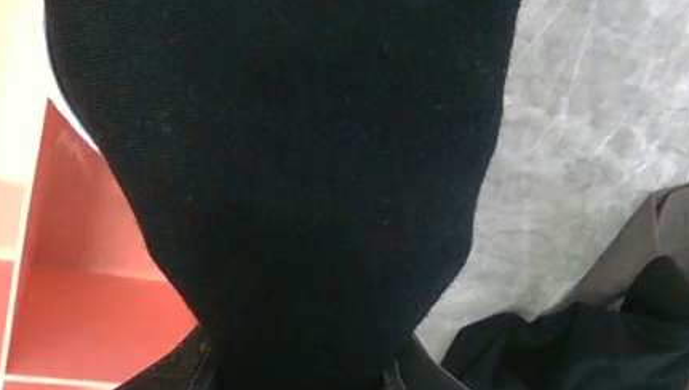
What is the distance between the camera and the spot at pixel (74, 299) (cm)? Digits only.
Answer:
21.2
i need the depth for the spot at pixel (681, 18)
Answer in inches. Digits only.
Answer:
10.5
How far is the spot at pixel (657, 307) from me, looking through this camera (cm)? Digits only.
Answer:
25.8
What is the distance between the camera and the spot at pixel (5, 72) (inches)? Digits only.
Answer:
7.9
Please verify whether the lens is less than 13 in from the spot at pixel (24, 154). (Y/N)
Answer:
Y
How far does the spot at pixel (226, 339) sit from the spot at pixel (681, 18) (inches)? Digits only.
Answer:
9.3
